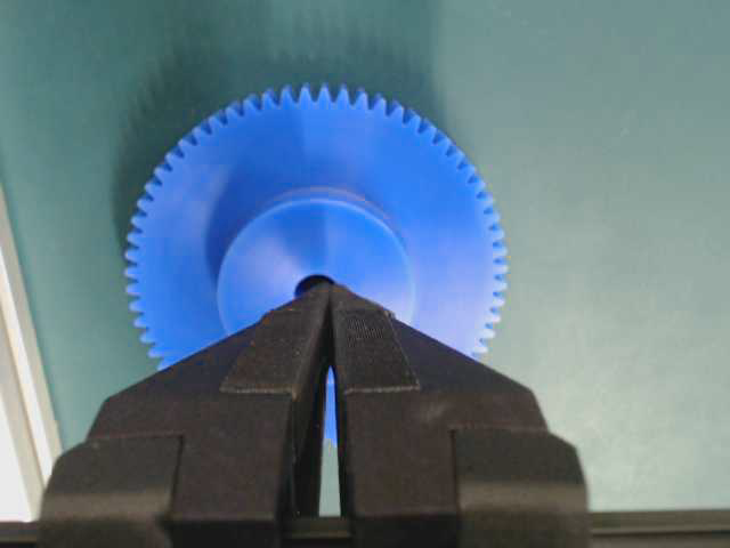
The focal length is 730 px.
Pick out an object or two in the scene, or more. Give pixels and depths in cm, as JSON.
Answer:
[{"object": "small gear", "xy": [316, 216], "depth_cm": 18.6}]

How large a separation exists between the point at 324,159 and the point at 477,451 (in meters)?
0.116

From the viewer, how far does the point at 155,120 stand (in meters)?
0.200

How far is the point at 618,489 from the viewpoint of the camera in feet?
0.798

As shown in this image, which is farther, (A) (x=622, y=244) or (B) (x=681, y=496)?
(B) (x=681, y=496)

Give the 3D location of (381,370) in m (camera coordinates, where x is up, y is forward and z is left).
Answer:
(-0.015, 0.107, -0.004)

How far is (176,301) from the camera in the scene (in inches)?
7.94

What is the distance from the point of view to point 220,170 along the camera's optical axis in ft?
0.626

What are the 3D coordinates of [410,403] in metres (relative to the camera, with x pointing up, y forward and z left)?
(-0.018, 0.095, -0.008)

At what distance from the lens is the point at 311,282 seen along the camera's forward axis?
0.197 m

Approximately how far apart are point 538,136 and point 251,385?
0.438ft

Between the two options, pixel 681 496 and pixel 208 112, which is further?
pixel 681 496

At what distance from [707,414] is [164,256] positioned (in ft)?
0.584

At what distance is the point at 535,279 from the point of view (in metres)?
0.218

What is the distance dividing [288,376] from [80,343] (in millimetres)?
137

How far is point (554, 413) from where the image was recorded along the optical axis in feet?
0.766

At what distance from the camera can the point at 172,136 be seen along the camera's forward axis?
0.661ft

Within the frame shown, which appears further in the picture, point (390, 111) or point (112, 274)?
point (112, 274)
